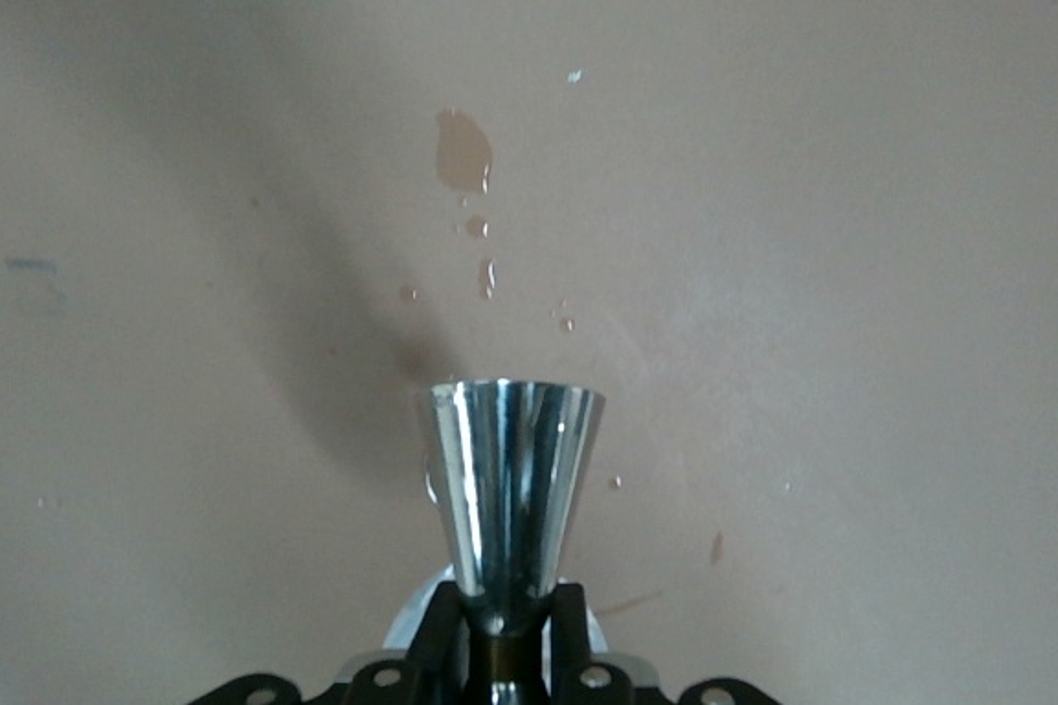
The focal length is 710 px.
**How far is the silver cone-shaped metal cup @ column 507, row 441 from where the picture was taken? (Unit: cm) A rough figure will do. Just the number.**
14

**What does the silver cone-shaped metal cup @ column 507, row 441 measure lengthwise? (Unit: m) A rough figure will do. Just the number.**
0.05

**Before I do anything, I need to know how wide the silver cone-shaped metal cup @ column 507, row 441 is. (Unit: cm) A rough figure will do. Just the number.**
3

